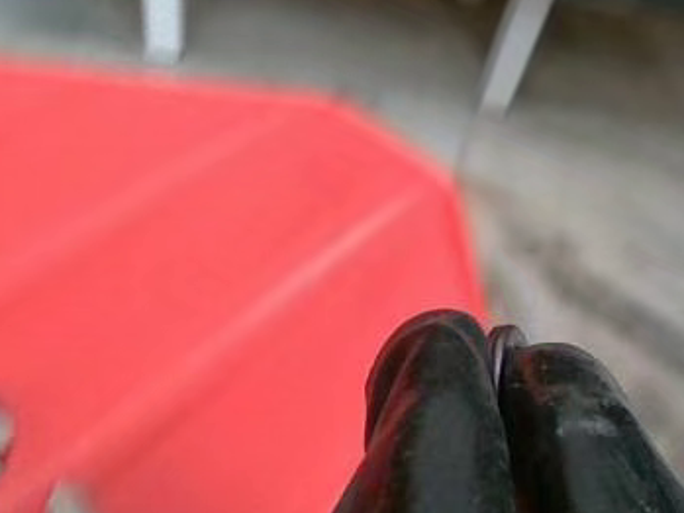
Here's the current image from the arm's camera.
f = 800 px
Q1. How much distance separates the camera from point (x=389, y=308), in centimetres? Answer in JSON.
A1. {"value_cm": 20.0}

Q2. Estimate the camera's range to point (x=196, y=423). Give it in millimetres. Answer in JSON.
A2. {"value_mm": 169}

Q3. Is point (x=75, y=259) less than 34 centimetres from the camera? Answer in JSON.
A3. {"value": true}

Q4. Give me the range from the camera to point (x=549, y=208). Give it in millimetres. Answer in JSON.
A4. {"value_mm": 911}

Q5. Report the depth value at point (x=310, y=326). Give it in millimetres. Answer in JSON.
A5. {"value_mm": 192}

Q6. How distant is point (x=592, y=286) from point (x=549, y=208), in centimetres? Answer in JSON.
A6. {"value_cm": 11.7}

